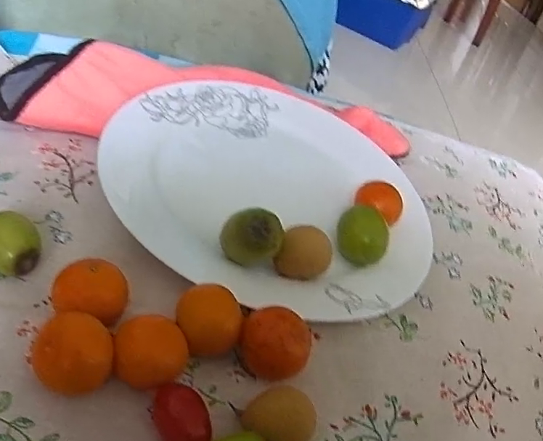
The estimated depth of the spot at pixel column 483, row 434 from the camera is 248 mm.
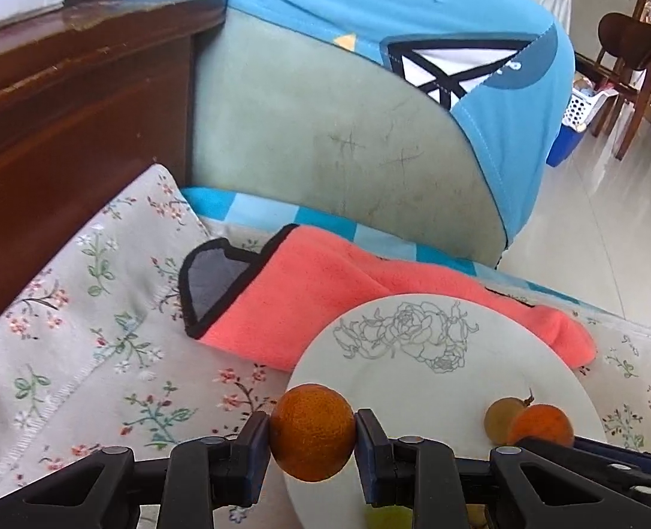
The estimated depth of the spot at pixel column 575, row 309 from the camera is 363 mm.
